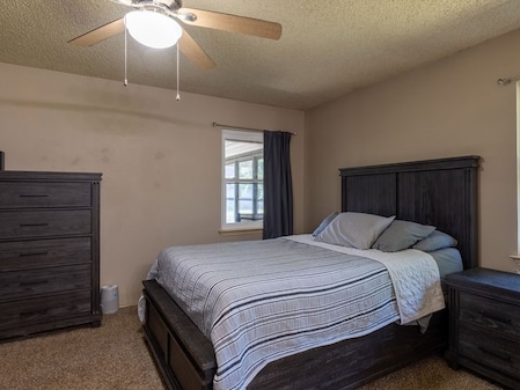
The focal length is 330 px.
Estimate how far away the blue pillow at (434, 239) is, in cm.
271.0
